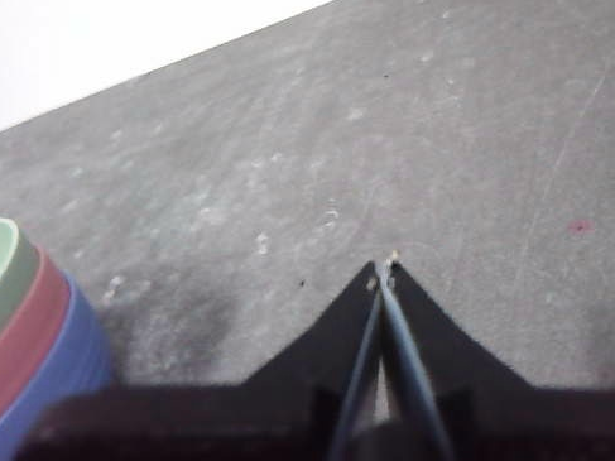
**Along the horizontal axis, is the end effector right of the blue bowl at (x=76, y=366)?**
yes

**Is the green bowl at (x=3, y=268) situated within 400 mm of the tips of the gripper's fingers, straight-line?**
yes

**is the robot hand on the right or left of the red bowl at (x=9, y=363) in this shot?**
right

**Judging by the image, which way, down or up, should the green bowl at (x=3, y=268) go to reach the red bowl at (x=9, y=363)?**
down

